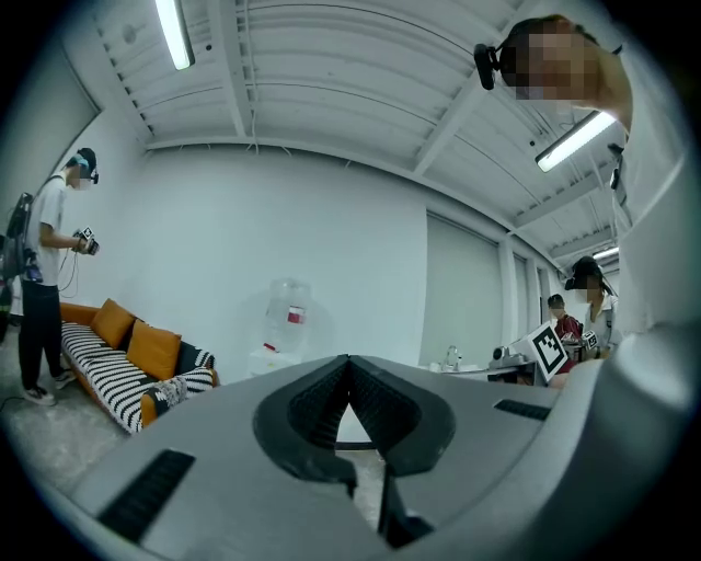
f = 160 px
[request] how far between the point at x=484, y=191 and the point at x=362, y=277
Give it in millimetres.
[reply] 2122 mm
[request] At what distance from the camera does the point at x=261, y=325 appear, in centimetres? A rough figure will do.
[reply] 114 cm
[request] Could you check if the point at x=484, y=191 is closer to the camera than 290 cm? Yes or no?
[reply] yes
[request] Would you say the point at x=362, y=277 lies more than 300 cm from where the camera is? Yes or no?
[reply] no
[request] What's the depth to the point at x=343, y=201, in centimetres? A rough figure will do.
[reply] 153 cm
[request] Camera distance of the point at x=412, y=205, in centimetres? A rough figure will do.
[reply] 172 cm
